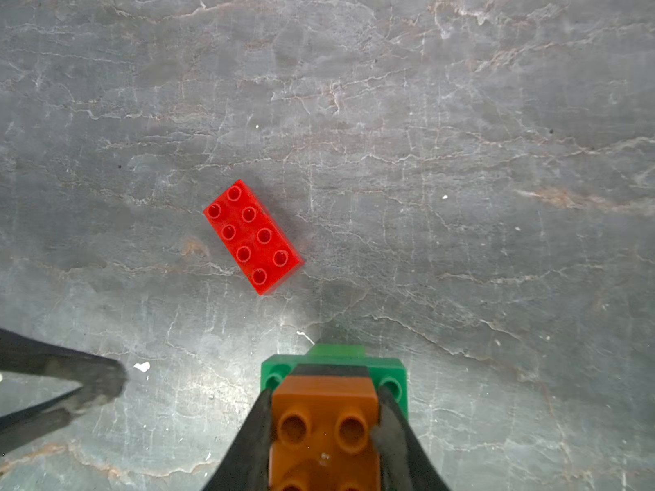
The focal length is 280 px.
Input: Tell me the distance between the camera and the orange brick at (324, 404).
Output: 8.2 cm
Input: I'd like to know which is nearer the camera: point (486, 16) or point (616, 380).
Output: point (616, 380)
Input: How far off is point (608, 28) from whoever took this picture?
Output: 17.8 cm
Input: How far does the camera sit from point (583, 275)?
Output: 16.6 cm
